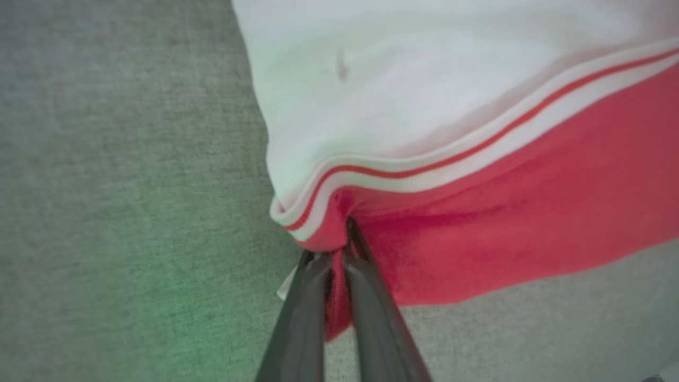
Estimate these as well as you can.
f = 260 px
Input: Compute the depth of the point at (104, 319) in camera coordinates. Answer in a sentence.
Output: The point at (104, 319) sits 0.091m from the camera.
Input: Work out whether the point at (280, 233) or the point at (576, 367) is the more distant one. Answer in a sentence.
Output: Of the point at (280, 233) and the point at (576, 367), the one sitting further away is the point at (576, 367).
Input: I need the actual distance from the point at (127, 288) to the point at (576, 367), not the on-screen one. Answer in a sentence.
Output: distance from the point at (127, 288) to the point at (576, 367) is roughly 0.226m
Input: How far does the point at (275, 267) lie from the point of view of this shot? Answer in a sentence.
Output: In camera coordinates, the point at (275, 267) has a depth of 0.098m.
Input: Estimate the true distance between the point at (104, 319) and the point at (600, 359). Answer in a sentence.
Output: The distance separating the point at (104, 319) and the point at (600, 359) is roughly 0.248m.
